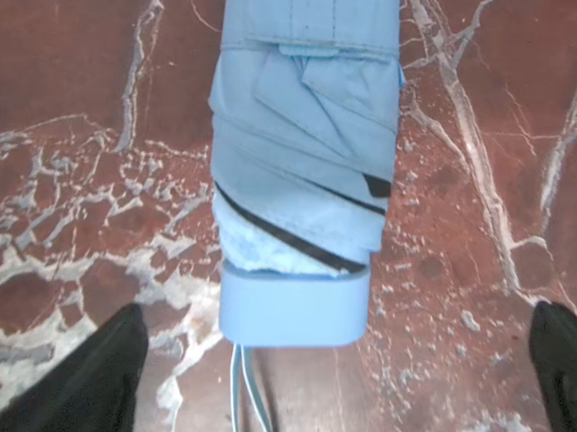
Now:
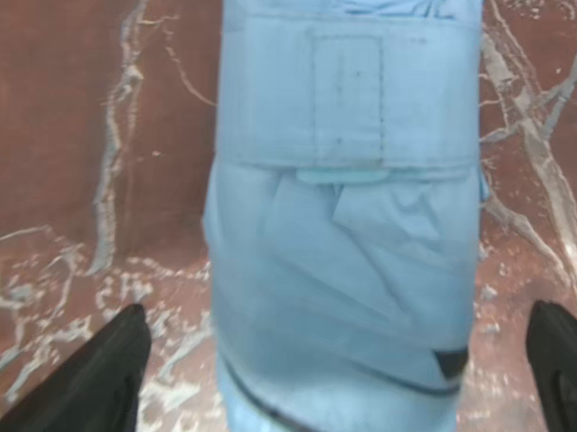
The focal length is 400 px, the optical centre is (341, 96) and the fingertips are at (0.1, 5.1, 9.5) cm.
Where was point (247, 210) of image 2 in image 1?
[245, 76]
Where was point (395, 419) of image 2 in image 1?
[338, 222]
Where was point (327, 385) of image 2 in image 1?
[293, 197]
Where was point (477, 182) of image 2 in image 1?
[396, 71]
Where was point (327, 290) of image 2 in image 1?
[296, 129]
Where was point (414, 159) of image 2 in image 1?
[354, 43]
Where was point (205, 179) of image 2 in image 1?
[210, 76]
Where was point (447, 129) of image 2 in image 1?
[375, 27]
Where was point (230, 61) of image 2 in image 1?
out of view
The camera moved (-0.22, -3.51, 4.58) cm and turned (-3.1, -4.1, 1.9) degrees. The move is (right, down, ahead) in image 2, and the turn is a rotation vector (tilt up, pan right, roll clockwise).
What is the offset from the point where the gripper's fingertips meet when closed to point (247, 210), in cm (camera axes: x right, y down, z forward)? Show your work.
Same point in image 1: (245, 76)
Lens distortion: small
With the camera's turn undone = (245, 76) rotated by (3.1, 4.1, -1.9) degrees = (274, 57)
Disparity in y = 57 − 210 = -153 px
Pixels from centre = 57 − 96 = -39 px
Depth = (focal length × move down − pixels from centre × move ahead) ÷ disparity = (400 × (-3.51) − (-39) × 4.58) ÷ (-153) = (-1404 − (-178.62)) ÷ (-153) = -1225.38 ÷ (-153) = 8.0 cm
Right of the camera ≈ -1.9 cm
Down from the camera ≈ 2.1 cm
From the fingertips = (right, down, depth) − fingertips = (-1.9, 2.1, 8.0) − (0.1, 5.1, 9.5) = (-2.0, -3.0, -1.5) cm
Would the fingertips close on that exact spot? no
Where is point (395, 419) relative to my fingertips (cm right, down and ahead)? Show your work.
Same point in image 1: (338, 222)
Lens distortion: small
With the camera's turn undone = (338, 222) rotated by (3.1, 4.1, -1.9) degrees = (370, 198)
Disparity in y = 198 − 419 = -221 px
Pixels from centre = 198 − 96 = 102 px
Depth = (focal length × move down − pixels from centre × move ahead) ÷ disparity = (400 × (-3.51) − 102 × 4.58) ÷ (-221) = (-1404 − 467.16) ÷ (-221) = -1871.16 ÷ (-221) = 8.5 cm
Right of the camera ≈ 1.1 cm
Down from the camera ≈ 6.4 cm
From the fingertips = (right, down, depth) − fingertips = (1.1, 6.4, 8.5) − (0.1, 5.1, 9.5) = (1.0, 1.3, -1.0) cm
Would the fingertips close on that exact spot? yes
